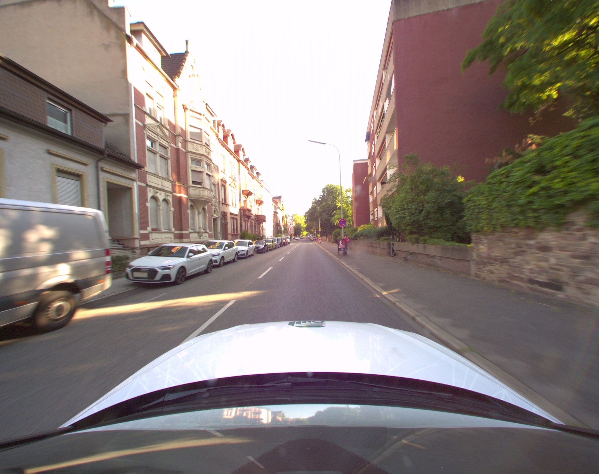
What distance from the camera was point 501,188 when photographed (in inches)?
213

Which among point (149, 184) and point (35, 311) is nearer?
point (35, 311)

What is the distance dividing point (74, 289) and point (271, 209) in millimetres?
60184

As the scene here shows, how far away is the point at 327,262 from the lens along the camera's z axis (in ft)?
43.9

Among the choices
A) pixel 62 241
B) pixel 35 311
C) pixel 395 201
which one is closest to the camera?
pixel 35 311

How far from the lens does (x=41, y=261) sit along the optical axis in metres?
3.98

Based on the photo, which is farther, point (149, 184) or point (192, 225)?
point (192, 225)

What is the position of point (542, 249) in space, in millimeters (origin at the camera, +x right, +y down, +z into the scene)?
(4972, 285, 4671)

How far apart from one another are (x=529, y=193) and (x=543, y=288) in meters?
1.95

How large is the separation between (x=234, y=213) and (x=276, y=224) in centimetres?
3982

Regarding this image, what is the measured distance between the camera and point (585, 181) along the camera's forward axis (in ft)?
12.1

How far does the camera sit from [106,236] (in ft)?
16.9

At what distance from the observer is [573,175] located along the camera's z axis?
381cm

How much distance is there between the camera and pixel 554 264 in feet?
14.5

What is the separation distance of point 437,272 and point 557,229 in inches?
141

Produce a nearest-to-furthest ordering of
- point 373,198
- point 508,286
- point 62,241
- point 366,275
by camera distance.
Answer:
point 62,241 → point 508,286 → point 366,275 → point 373,198

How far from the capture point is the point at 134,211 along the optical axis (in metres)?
13.2

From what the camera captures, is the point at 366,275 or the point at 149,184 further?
the point at 149,184

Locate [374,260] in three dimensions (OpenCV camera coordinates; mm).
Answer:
(3955, 1349, 12470)

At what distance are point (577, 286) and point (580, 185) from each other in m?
1.77

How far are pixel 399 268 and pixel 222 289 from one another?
22.5ft

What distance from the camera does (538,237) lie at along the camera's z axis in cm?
475

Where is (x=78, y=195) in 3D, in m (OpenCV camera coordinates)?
(-10.20, -1.80, 10.15)
